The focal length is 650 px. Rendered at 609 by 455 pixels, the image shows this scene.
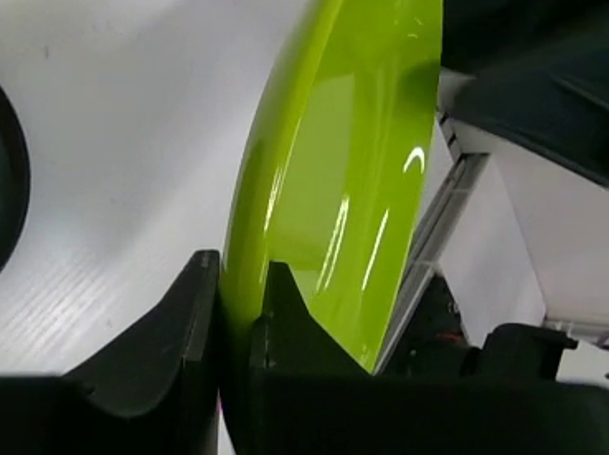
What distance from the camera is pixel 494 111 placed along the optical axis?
19.5cm

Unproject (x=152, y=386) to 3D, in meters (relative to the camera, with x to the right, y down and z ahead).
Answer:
(-0.018, 0.018, 0.075)

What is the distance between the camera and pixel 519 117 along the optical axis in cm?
20.0

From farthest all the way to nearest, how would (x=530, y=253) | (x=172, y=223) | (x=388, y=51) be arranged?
(x=530, y=253) > (x=172, y=223) > (x=388, y=51)

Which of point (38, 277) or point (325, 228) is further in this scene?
point (38, 277)

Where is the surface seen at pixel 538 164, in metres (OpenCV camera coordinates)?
(0.271, -0.075, 0.764)

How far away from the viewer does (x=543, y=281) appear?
2.938 feet

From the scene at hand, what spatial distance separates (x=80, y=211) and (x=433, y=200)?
1.425ft

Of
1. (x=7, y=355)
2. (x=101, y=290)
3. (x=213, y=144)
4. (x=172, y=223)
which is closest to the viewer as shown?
(x=7, y=355)

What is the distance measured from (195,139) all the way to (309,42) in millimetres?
330

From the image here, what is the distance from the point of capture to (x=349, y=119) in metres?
0.204

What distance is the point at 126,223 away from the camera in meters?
0.391

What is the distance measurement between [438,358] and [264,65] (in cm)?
31.7

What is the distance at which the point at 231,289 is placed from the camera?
110 millimetres

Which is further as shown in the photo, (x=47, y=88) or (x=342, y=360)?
(x=47, y=88)

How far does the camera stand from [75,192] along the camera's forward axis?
364mm

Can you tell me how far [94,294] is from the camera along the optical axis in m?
0.374

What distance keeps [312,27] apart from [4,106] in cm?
25.1

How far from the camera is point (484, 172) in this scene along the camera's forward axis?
2.518ft

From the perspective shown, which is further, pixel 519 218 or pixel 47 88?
pixel 519 218

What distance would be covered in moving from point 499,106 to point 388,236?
0.060 metres

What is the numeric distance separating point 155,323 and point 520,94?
14.1 cm

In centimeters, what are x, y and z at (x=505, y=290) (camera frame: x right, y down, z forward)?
(24.7, 7.7, 81.5)
